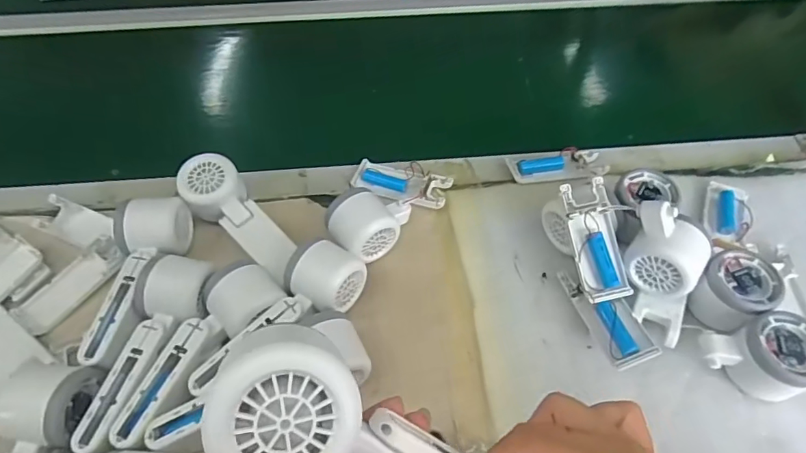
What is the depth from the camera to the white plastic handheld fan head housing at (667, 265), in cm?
40.9
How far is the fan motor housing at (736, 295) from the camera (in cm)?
41.8
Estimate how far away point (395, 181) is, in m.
0.51
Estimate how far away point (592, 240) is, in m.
0.41
